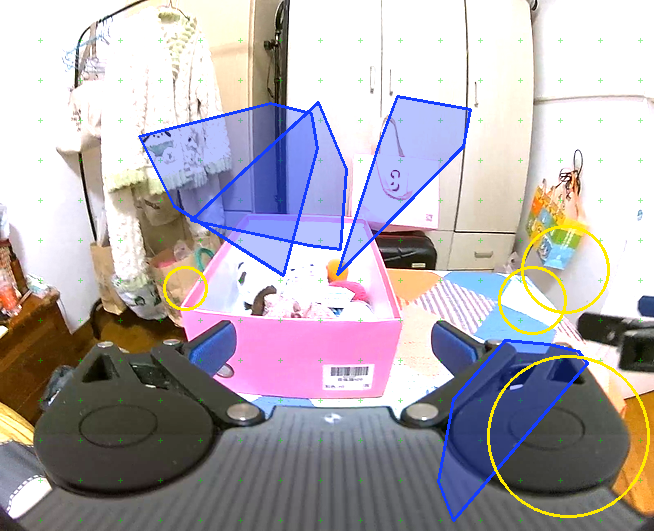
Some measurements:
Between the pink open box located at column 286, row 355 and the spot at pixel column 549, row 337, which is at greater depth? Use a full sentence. Comparing how far the pink open box located at column 286, row 355 and the spot at pixel column 549, row 337 are from the camera, the farther is the spot at pixel column 549, row 337.
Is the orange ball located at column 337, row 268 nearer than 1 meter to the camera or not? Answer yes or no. Yes
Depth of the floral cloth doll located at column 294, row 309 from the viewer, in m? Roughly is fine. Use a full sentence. The range from the camera to the floral cloth doll located at column 294, row 309 is 0.32 meters.
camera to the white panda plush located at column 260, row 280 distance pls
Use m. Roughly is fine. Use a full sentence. In camera coordinates, the white panda plush located at column 260, row 280 has a depth of 0.40 meters.
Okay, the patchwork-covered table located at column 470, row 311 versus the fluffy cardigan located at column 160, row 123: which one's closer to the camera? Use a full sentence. Comparing the patchwork-covered table located at column 470, row 311 with the fluffy cardigan located at column 160, row 123, the nearer to the camera is the patchwork-covered table.
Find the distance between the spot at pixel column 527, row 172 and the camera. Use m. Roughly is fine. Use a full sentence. The distance between the lens and the spot at pixel column 527, row 172 is 1.14 meters.
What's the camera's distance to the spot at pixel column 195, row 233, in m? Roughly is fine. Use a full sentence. The z-distance from the camera to the spot at pixel column 195, row 233 is 1.21 meters.
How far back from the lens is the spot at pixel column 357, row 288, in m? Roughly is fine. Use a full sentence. From the lens, the spot at pixel column 357, row 288 is about 0.44 meters away.
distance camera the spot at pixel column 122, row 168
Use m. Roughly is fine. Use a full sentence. Judging by eye, the spot at pixel column 122, row 168 is 0.67 meters from the camera.
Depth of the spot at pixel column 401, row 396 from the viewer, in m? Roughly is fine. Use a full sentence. The spot at pixel column 401, row 396 sits 0.30 meters from the camera.
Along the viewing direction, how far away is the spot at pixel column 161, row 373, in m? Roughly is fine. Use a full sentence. In this image, the depth of the spot at pixel column 161, row 373 is roughly 0.08 meters.
